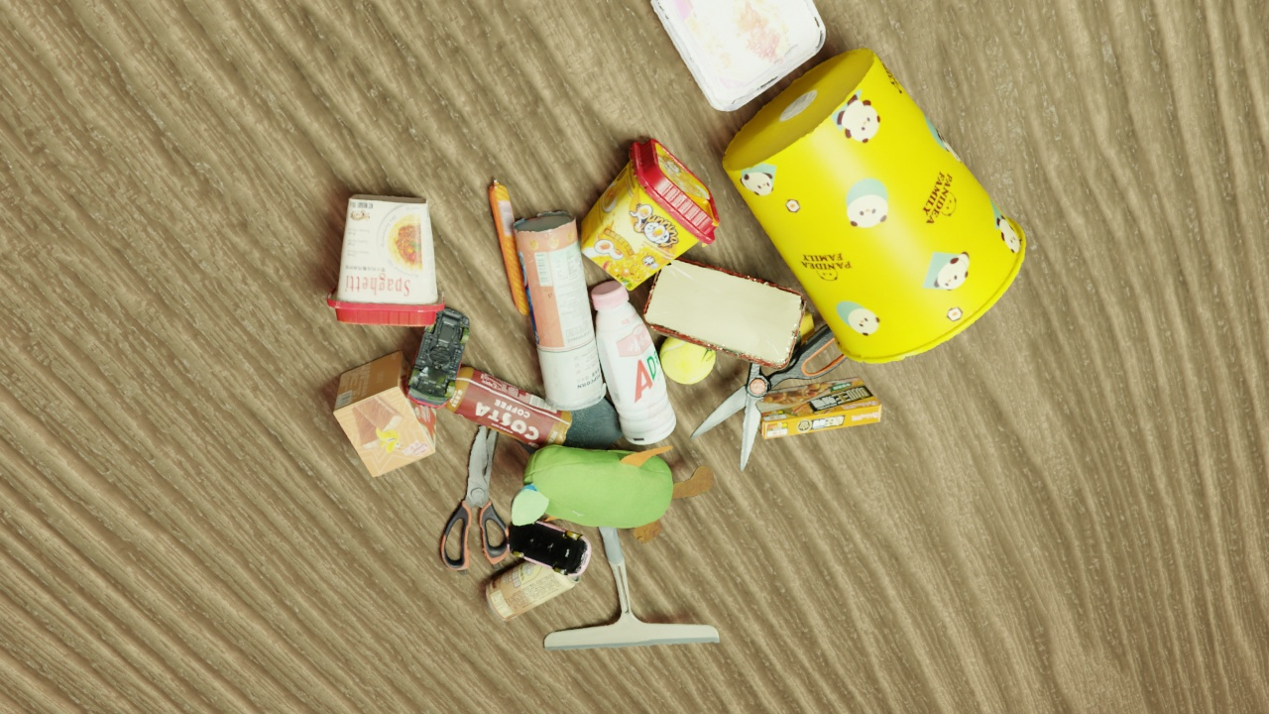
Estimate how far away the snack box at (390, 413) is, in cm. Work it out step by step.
Edge pixels: (359, 365), (414, 462)
Real size across the line of sight ≈ 12.5 cm
Apparent size = √((414 - 359)² + (462 - 365)²) = 112 px
Focal length ≈ 910 px
Distance = focal length × real size / apparent size = 910 × 12.5 / 112 = 101.6 cm
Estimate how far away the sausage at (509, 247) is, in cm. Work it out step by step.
Edge pixels: (495, 180), (526, 316)
Real size across the line of sight ≈ 15.4 cm
Apparent size = √((526 - 495)² + (316 - 180)²) = 139 px
Distance = focal length × real size / apparent size = 910 × 15.4 / 139 = 100.8 cm
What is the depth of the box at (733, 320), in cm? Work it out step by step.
Edge pixels: (651, 286), (799, 333)
Real size across the line of sight ≈ 17.2 cm
Apparent size = √((799 - 651)² + (333 - 286)²) = 155 px
Distance = focal length × real size / apparent size = 910 × 17.2 / 155 = 101.0 cm
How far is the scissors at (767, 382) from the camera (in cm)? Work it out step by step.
Edge pixels: (810, 314), (697, 437)
Real size across the line of sight ≈ 20.0 cm
Apparent size = √((810 - 697)² + (437 - 314)²) = 167 px
Distance = focal length × real size / apparent size = 910 × 20.0 / 167 = 109.0 cm
